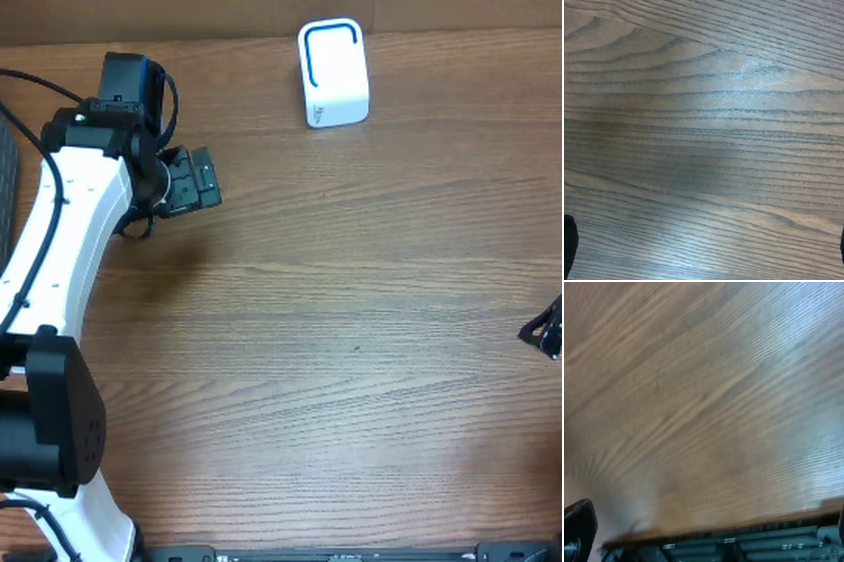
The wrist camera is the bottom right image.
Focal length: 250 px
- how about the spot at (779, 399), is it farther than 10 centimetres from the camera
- yes
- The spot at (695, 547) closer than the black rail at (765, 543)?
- no
